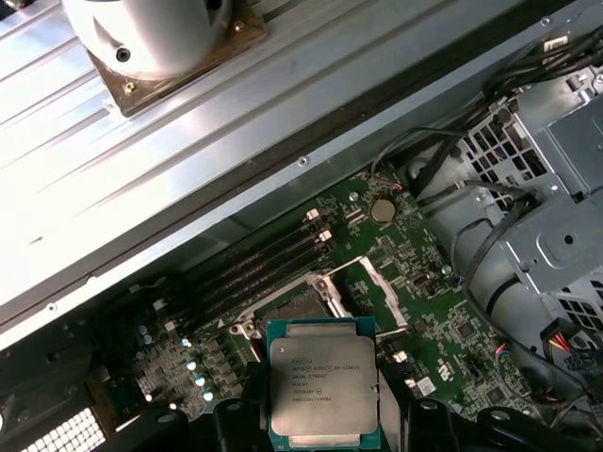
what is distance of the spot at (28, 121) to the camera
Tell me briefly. It's about 34.7 cm away.
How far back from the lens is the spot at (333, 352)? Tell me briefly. About 14.6 cm.
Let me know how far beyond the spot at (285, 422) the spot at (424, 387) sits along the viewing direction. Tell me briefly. It's 17.0 cm farther away.
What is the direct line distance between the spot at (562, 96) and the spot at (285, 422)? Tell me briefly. ~26.5 cm
